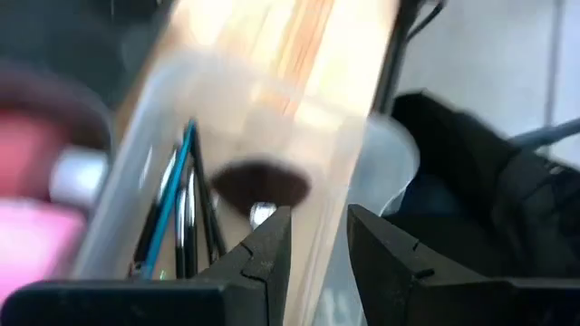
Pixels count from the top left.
I'd like to know the distance between pixel <124, 49> and pixel <79, 33>. Answer in inches.
1.0 inches.
At what distance from the camera does pixel <64, 37> appear, in inches?
7.0 inches.
Of pixel <79, 33> and pixel <512, 32>, which one is farther from the camera?
Pixel <512, 32>.
